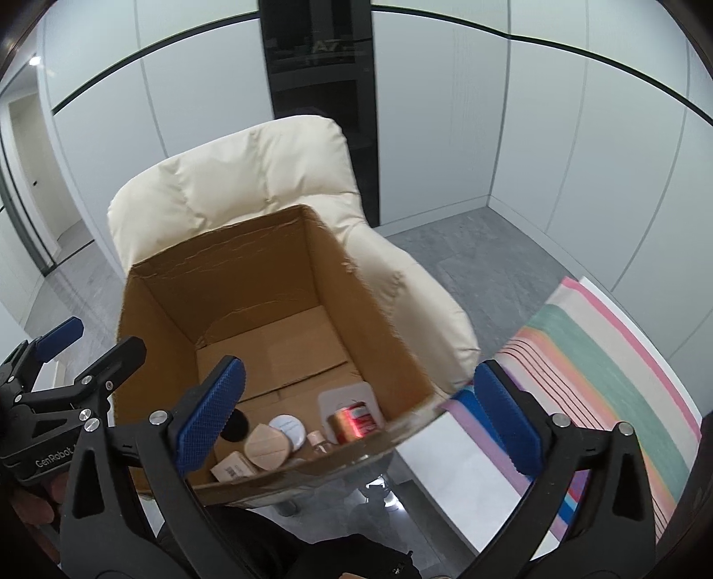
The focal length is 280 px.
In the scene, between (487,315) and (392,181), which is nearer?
(487,315)

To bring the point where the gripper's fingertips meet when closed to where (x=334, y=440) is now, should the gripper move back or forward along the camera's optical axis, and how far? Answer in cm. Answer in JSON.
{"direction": "forward", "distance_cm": 19.8}

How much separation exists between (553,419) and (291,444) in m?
0.343

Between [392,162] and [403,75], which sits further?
[392,162]

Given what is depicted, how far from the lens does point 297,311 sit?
498 millimetres

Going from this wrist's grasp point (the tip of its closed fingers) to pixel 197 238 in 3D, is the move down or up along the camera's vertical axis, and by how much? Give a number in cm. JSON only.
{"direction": "up", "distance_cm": 9.4}

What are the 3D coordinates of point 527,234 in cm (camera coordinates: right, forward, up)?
(93.1, 127.9, 25.2)

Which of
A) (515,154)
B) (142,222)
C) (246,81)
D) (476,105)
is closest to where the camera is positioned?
(142,222)

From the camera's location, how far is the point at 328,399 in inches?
14.18

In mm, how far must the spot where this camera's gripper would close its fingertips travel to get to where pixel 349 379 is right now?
301

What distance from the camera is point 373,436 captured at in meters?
0.174

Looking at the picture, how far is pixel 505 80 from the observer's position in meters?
0.946

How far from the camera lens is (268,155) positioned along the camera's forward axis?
1.579 feet

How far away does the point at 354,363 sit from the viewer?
422 mm

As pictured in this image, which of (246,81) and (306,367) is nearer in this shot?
(306,367)

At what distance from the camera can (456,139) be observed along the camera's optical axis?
110.2 centimetres

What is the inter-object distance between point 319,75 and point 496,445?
1.036 metres

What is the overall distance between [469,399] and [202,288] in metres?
0.427

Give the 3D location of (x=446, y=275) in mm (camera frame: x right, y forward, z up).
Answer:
(379, 1131, 20)

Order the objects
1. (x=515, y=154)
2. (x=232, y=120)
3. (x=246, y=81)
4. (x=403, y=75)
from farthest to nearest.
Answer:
(x=515, y=154)
(x=403, y=75)
(x=232, y=120)
(x=246, y=81)

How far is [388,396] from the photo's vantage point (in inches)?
11.81

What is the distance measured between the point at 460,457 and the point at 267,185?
0.568 meters

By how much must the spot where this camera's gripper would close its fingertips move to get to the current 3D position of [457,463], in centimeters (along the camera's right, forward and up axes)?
(12.5, 14.3, -19.4)

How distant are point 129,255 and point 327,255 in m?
0.388

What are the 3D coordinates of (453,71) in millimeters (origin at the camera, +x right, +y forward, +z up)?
(402, 849, 875)

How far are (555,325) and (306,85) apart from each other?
0.946 meters

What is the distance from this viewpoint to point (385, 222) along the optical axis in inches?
49.97
